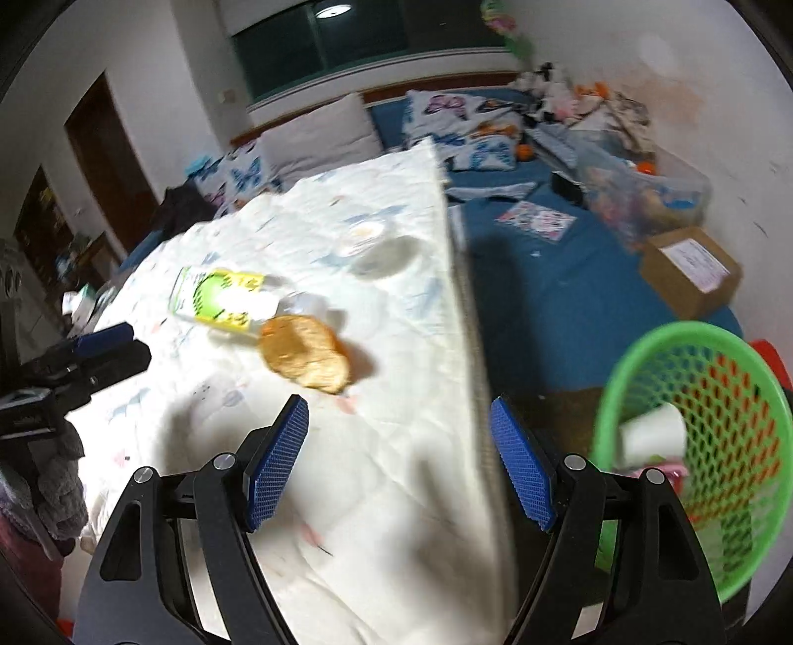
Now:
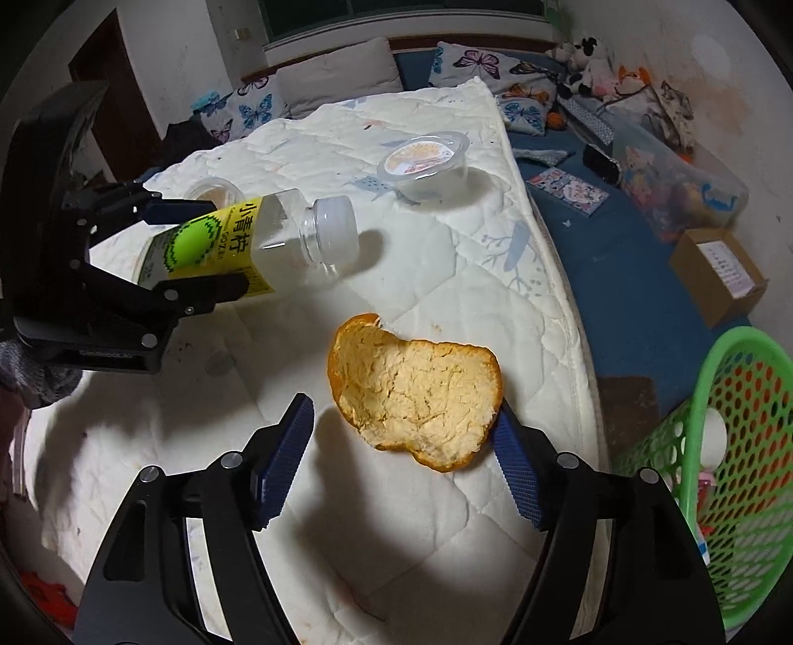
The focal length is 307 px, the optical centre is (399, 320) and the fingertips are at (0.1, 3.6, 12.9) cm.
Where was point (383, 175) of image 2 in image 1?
[336, 257]
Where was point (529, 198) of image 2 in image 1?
[455, 253]
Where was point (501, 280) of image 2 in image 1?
[414, 326]
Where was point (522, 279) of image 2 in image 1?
[428, 324]
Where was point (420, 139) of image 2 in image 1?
[364, 221]
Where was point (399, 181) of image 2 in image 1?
[346, 261]
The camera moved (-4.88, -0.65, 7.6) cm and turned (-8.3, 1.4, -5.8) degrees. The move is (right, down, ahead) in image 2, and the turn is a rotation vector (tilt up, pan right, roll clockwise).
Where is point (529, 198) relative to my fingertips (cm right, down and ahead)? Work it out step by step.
Same point in image 1: (455, 253)
Lens distortion: too large to triangulate
Depth ≈ 21.6 cm
Right of the camera ≈ 10.4 cm
Down from the camera ≈ -9.8 cm
Offset = (right, down, depth) - fingertips = (10.4, -9.8, 21.6) - (0.1, 3.6, 12.9) = (10.3, -13.4, 8.7) cm
Between the fingers? no
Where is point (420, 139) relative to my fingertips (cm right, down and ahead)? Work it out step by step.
Same point in image 1: (364, 221)
Lens distortion: too large to triangulate
Depth ≈ 21.5 cm
Right of the camera ≈ 1.7 cm
Down from the camera ≈ -14.5 cm
Offset = (right, down, depth) - fingertips = (1.7, -14.5, 21.5) - (0.1, 3.6, 12.9) = (1.6, -18.1, 8.6) cm
Between the fingers? no
